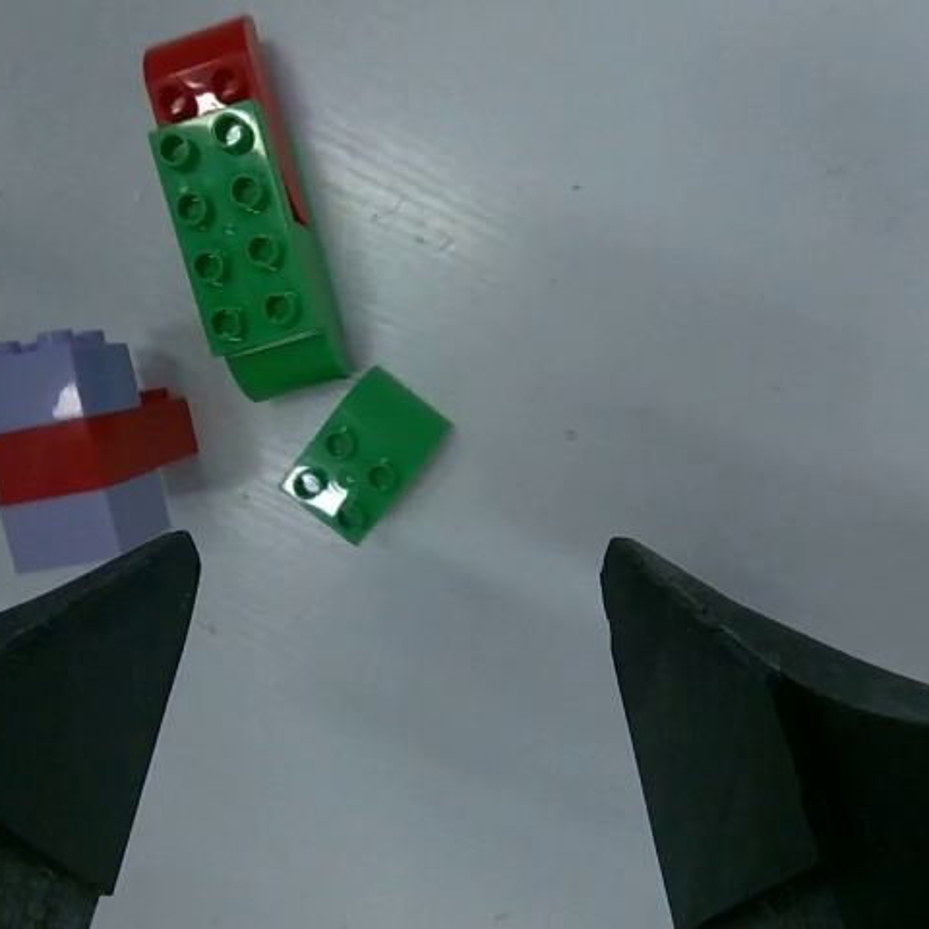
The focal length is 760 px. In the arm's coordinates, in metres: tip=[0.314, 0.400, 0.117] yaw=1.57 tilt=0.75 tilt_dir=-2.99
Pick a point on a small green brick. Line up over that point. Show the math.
Small green brick: at (366, 453)
Where the gripper would land: (452, 477)
Offset right in the picture ≈ -0.024 m
Offset up in the picture ≈ 0.009 m
Picture right, in the arm's axes = (cos(yaw), sin(yaw)) = (cos(1.57), sin(1.57)) = (0.001, 1.000)
Picture up, in the arm's axes = (-sin(yaw), cos(yaw)) = (-1.000, 0.001)
Move = offset right × picture right + offset up × picture up = -0.024 × (0.001, 1.000) + 0.009 × (-1.000, 0.001) = (-0.009, -0.024) m
Target = tip + move = (0.314, 0.400) + (-0.009, -0.024) = (0.305, 0.376) m
Length of the move = √((-0.009)² + (-0.024)²) = 0.026 m
Lined up to begin with (within 0.02 m)? 0.026 ≥ 0.02, so no
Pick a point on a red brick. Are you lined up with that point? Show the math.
Red brick: at (208, 70)
Where the gripper would land: (452, 477)
Offset right in the picture ≈ -0.064 m
Offset up in the picture ≈ 0.117 m
Picture right, in the arm's axes = (cos(yaw), sin(yaw)) = (cos(1.57), sin(1.57)) = (0.001, 1.000)
Picture up, in the arm's axes = (-sin(yaw), cos(yaw)) = (-1.000, 0.001)
Move = offset right × picture right + offset up × picture up = -0.064 × (0.001, 1.000) + 0.117 × (-1.000, 0.001) = (-0.117, -0.064) m
Target = tip + move = (0.314, 0.400) + (-0.117, -0.064) = (0.197, 0.336) m
Length of the move = √((-0.117)² + (-0.064)²) = 0.133 m
Lined up (within 0.02 m)? 0.133 ≥ 0.02, so no
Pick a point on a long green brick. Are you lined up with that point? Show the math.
Long green brick: at (244, 244)
Where the gripper would land: (452, 477)
Offset right in the picture ≈ -0.052 m
Offset up in the picture ≈ 0.069 m
Picture right, in the arm's axes = (cos(yaw), sin(yaw)) = (cos(1.57), sin(1.57)) = (0.001, 1.000)
Picture up, in the arm's axes = (-sin(yaw), cos(yaw)) = (-1.000, 0.001)
Move = offset right × picture right + offset up × picture up = -0.052 × (0.001, 1.000) + 0.069 × (-1.000, 0.001) = (-0.069, -0.052) m
Target = tip + move = (0.314, 0.400) + (-0.069, -0.052) = (0.245, 0.348) m
Length of the move = √((-0.069)² + (-0.052)²) = 0.086 m
Lined up (within 0.02 m)? 0.086 ≥ 0.02, so no
